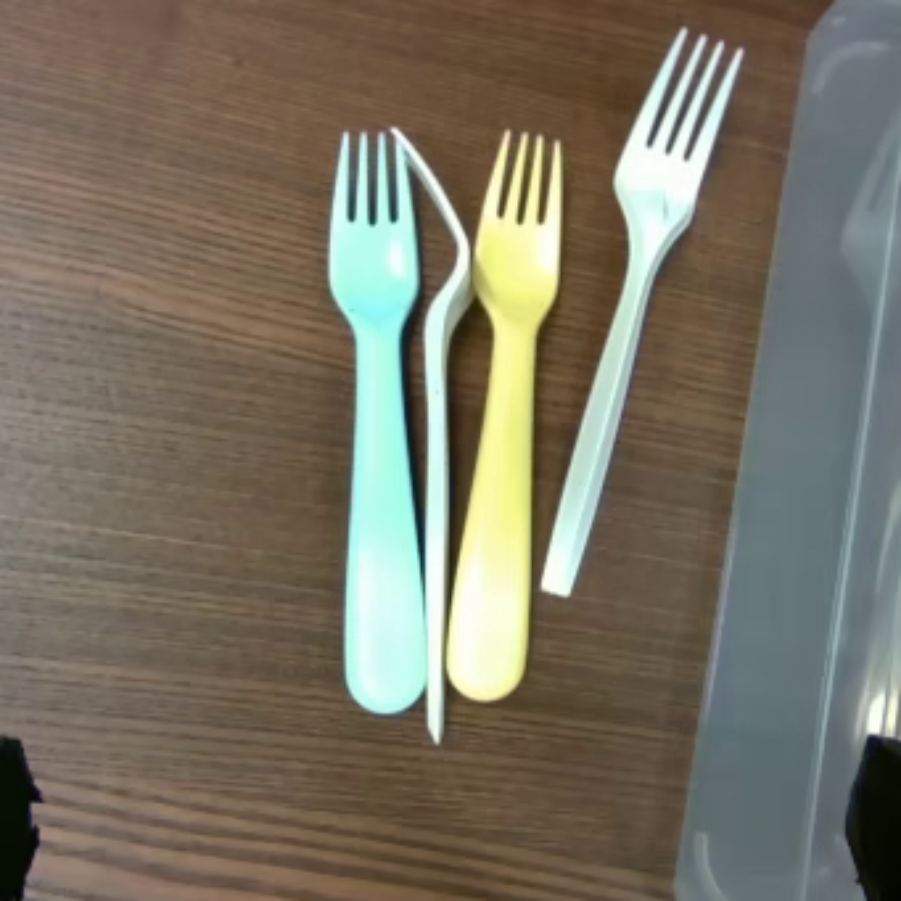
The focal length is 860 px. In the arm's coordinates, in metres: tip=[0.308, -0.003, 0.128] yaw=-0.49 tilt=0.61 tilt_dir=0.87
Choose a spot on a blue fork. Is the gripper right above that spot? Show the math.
Blue fork: pixel (376, 249)
Going straight down, the gripper lands at: (365, 673)
Offset right in the image ≈ 0.001 m
Offset up in the image ≈ 0.116 m
Image right, in the arm's axes = (cos(yaw), sin(yaw)) = (cos(-0.49), sin(-0.49)) = (0.882, -0.471)
Image up, in the arm's axes = (-sin(yaw), cos(yaw)) = (0.471, 0.882)
Move = offset right × image right + offset up × image up = 0.001 × (0.882, -0.471) + 0.116 × (0.471, 0.882) = (0.056, 0.102) m
Target = tip + move = (0.308, -0.003) + (0.056, 0.102) = (0.364, 0.099) m
Distance to move = √(0.056² + 0.102²) = 0.116 m
Lined up (within 0.02 m)? 0.116 ≥ 0.02, so no
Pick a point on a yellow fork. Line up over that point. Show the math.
Yellow fork: pixel (516, 247)
Going straight down, the gripper lands at: (365, 673)
Offset right in the image ≈ 0.041 m
Offset up in the image ≈ 0.121 m
Image right, in the arm's axes = (cos(yaw), sin(yaw)) = (cos(-0.49), sin(-0.49)) = (0.882, -0.471)
Image up, in the arm's axes = (-sin(yaw), cos(yaw)) = (0.471, 0.882)
Move = offset right × image right + offset up × image up = 0.041 × (0.882, -0.471) + 0.121 × (0.471, 0.882) = (0.093, 0.087) m
Target = tip + move = (0.308, -0.003) + (0.093, 0.087) = (0.401, 0.084) m
Distance to move = √(0.093² + 0.087²) = 0.127 m
Lined up already (within 0.02 m)? 0.127 ≥ 0.02, so no
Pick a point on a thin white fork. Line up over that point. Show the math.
Thin white fork: pixel (664, 159)
Going straight down, the gripper lands at: (365, 673)
Offset right in the image ≈ 0.089 m
Offset up in the image ≈ 0.153 m
Image right, in the arm's axes = (cos(yaw), sin(yaw)) = (cos(-0.49), sin(-0.49)) = (0.882, -0.471)
Image up, in the arm's axes = (-sin(yaw), cos(yaw)) = (0.471, 0.882)
Move = offset right × image right + offset up × image up = 0.089 × (0.882, -0.471) + 0.153 × (0.471, 0.882) = (0.151, 0.093) m
Target = tip + move = (0.308, -0.003) + (0.151, 0.093) = (0.459, 0.090) m
Distance to move = √(0.151² + 0.093²) = 0.177 m
Lined up already (within 0.02 m)? 0.177 ≥ 0.02, so no
